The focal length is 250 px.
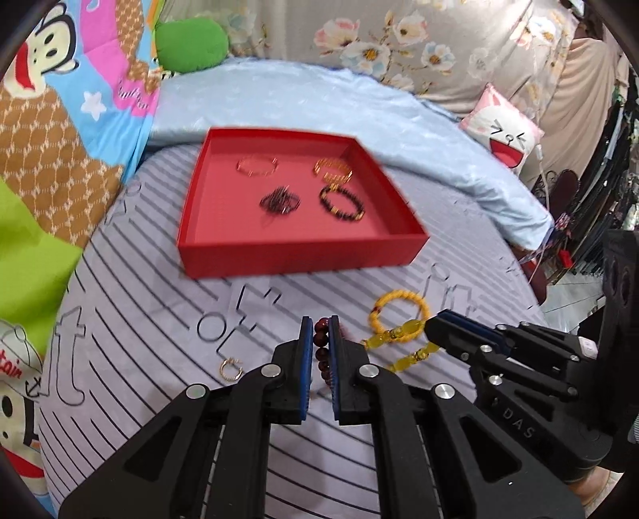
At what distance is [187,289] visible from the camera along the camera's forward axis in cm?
19.9

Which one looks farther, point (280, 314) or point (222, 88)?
point (222, 88)

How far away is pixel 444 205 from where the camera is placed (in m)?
0.403

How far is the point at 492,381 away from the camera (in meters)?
0.081

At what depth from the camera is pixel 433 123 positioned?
2.510 feet

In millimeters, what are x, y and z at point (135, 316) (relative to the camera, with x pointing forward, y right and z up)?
(168, -162, -50)

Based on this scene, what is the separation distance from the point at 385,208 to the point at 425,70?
41.93 inches

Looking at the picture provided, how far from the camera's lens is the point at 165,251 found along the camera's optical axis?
0.216 metres

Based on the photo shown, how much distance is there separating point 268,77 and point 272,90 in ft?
0.656

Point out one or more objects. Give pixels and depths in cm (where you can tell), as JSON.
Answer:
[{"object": "small gold ring", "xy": [231, 369]}, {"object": "dark red bead bracelet", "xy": [322, 351]}, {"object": "yellow bead bracelet", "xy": [399, 317]}, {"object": "red tray", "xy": [280, 256], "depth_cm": 20.7}, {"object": "light blue blanket", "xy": [320, 104], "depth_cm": 50.9}]

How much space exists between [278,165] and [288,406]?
1.143 ft

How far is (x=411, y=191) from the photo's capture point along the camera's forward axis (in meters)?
0.398

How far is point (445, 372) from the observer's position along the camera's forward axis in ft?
0.665

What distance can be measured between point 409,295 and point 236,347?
0.585ft

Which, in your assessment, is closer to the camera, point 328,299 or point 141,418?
point 141,418

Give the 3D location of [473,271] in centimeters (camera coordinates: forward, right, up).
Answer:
(30.4, 22.1, -1.7)

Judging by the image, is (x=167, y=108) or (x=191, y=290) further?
(x=167, y=108)

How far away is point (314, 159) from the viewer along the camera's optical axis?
1.266 ft
